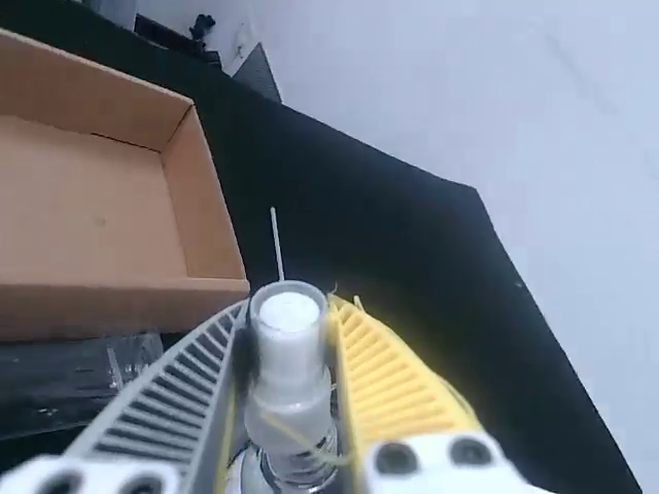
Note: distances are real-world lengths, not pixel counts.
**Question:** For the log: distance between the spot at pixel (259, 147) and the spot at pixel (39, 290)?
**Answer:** Around 28.6 cm.

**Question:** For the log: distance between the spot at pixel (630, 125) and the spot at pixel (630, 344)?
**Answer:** Around 33.5 cm.

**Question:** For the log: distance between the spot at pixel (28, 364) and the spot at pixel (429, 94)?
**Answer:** Around 90.7 cm.

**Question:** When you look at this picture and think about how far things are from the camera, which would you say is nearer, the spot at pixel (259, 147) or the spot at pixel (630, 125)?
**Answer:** The spot at pixel (259, 147).

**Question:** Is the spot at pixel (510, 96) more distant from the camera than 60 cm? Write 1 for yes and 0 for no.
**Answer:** 1

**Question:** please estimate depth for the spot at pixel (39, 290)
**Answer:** Around 19.0 cm.

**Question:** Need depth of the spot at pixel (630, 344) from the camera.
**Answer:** Around 70.1 cm.

